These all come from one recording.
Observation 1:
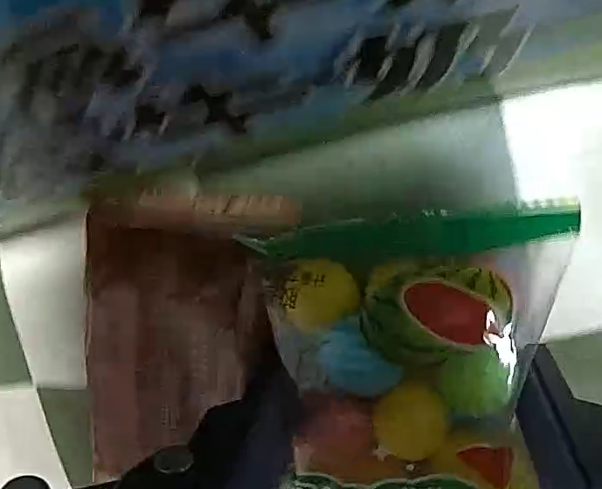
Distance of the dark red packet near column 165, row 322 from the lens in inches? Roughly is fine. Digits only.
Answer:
5
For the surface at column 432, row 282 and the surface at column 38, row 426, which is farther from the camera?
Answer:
surface at column 38, row 426
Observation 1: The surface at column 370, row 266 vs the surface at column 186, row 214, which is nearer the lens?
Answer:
surface at column 370, row 266
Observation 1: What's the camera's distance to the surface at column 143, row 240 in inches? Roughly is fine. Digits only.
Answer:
5
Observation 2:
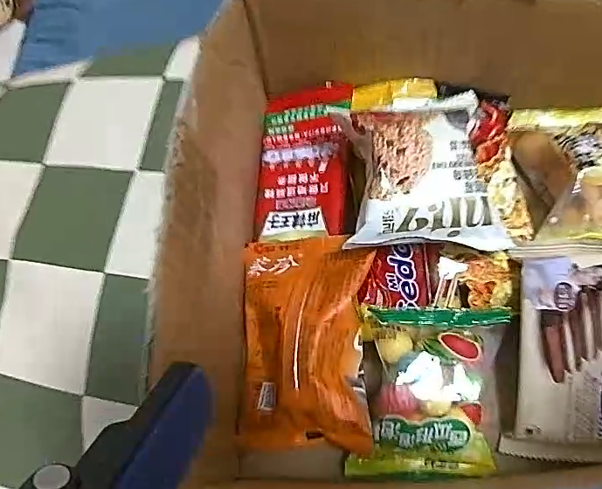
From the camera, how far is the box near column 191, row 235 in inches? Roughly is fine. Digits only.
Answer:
9
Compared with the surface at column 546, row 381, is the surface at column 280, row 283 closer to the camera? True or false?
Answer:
false
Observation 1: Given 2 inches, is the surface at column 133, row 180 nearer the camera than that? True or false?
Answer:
false
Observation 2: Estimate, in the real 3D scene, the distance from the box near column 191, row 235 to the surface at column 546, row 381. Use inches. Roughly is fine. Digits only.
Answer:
7
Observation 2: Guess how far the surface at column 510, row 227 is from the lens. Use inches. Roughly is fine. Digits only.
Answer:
10
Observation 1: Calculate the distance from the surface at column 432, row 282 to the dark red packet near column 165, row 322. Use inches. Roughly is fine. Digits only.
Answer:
3
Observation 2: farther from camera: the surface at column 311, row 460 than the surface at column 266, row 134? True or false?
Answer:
false
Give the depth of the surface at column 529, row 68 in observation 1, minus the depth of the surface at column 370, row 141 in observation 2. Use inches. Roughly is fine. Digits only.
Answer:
-6
